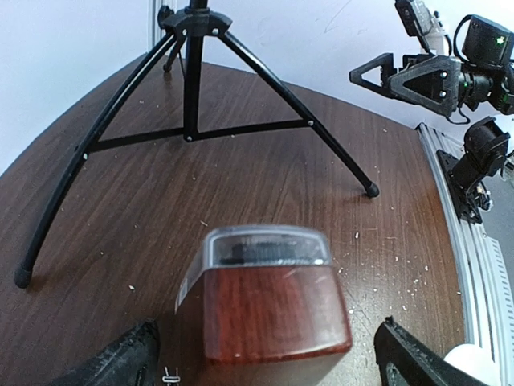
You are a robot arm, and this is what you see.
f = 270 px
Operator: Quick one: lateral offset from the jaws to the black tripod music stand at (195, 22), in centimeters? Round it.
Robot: 7 centimeters to the left
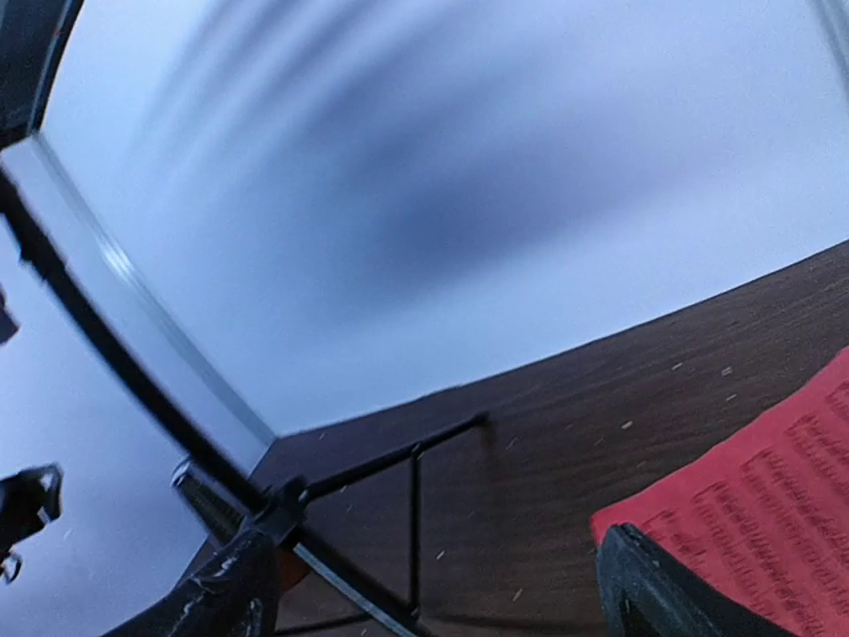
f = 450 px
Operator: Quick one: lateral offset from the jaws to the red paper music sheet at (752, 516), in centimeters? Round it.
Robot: 23 centimeters to the right
